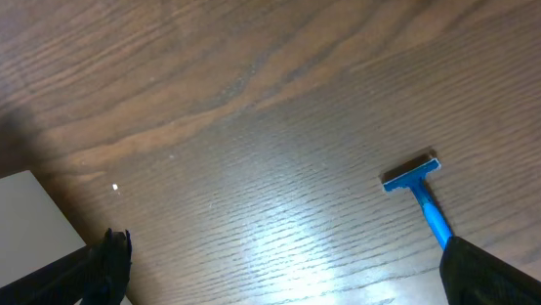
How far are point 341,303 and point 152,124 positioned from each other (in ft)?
0.699

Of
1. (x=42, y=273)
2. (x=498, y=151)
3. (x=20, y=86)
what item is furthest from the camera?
(x=20, y=86)

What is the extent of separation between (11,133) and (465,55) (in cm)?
36.6

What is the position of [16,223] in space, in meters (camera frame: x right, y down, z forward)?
(-0.197, 0.055, 0.253)

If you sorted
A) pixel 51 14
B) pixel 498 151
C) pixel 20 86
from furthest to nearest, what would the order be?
pixel 20 86, pixel 51 14, pixel 498 151

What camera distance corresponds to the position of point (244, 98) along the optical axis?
23.7 centimetres

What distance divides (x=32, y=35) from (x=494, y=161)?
0.364 meters

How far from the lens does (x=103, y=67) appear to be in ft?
0.826

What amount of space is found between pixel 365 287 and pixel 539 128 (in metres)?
0.172

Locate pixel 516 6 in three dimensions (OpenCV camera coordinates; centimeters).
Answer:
(15.7, -9.3, 19.1)

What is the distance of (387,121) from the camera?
0.223 metres

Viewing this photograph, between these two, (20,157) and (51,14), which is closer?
(51,14)

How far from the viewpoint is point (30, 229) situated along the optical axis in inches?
10.24

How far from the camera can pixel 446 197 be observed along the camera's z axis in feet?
0.747

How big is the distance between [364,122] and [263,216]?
0.357 ft

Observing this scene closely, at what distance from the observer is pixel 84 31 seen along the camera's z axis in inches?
9.73

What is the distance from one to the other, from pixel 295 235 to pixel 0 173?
270 mm

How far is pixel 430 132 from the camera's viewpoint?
21.9 centimetres

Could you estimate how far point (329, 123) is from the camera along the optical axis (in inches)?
9.07

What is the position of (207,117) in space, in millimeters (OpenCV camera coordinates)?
(-48, -27, 246)

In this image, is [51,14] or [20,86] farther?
[20,86]

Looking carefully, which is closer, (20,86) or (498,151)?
(498,151)

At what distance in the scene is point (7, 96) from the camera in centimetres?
27.3
